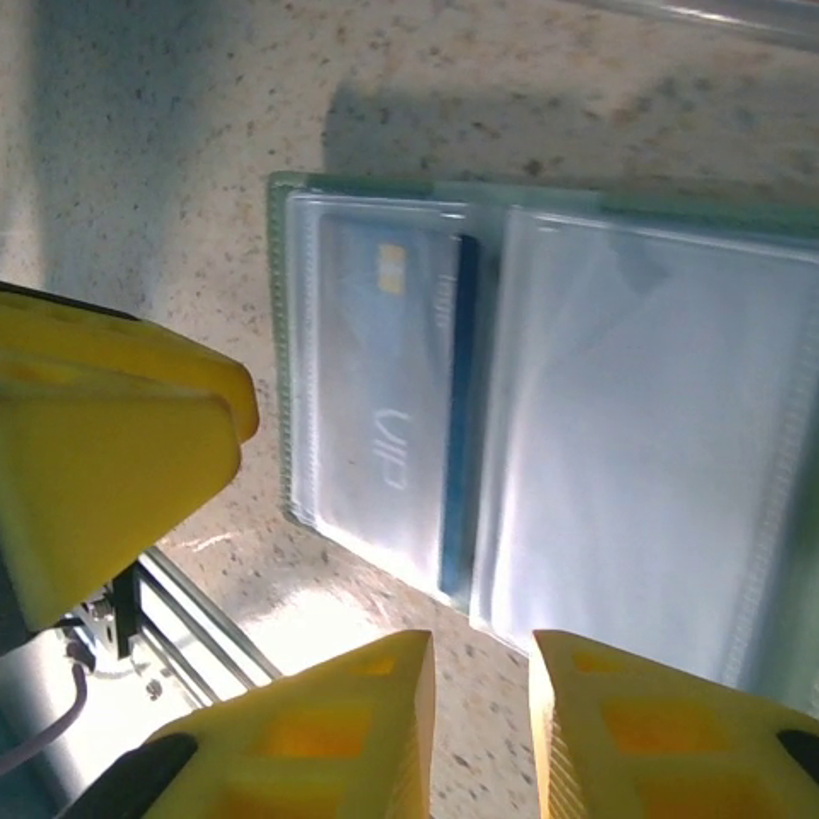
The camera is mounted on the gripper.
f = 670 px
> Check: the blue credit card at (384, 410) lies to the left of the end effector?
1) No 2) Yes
2
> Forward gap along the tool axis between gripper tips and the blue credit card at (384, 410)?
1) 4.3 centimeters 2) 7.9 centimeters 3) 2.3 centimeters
2
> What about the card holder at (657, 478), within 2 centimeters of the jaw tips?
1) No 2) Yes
1
